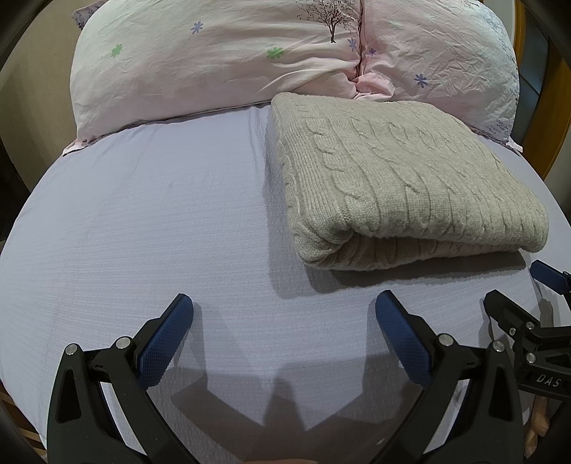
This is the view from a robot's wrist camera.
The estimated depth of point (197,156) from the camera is 0.196 meters.
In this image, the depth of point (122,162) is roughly 0.198 meters.
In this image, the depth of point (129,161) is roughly 0.199 meters.
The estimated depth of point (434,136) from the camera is 0.138 meters.
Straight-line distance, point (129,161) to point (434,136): 0.309 meters.
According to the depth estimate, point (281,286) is 0.122 meters from the camera.
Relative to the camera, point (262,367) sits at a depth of 0.094 meters.
